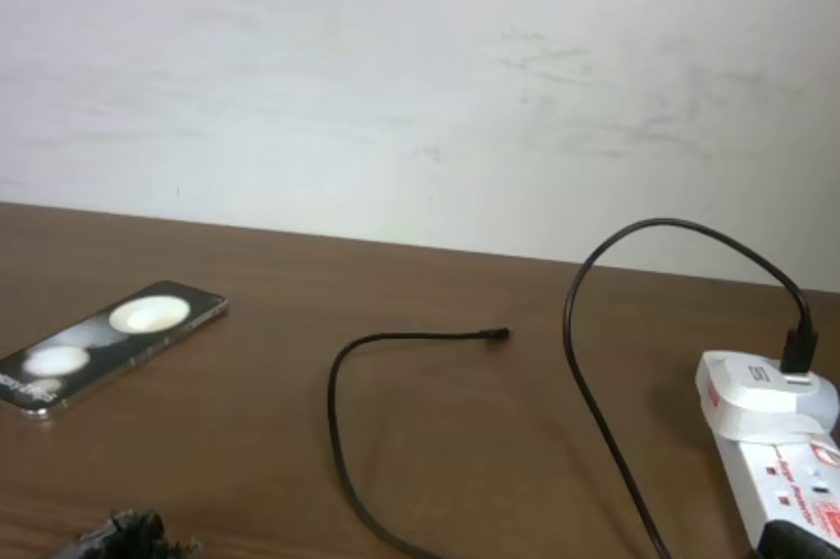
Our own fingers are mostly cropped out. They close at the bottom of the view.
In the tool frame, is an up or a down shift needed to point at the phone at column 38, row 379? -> down
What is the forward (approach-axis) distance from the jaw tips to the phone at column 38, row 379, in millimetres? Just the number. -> 266
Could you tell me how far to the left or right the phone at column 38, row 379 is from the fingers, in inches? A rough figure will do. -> 11 to the left
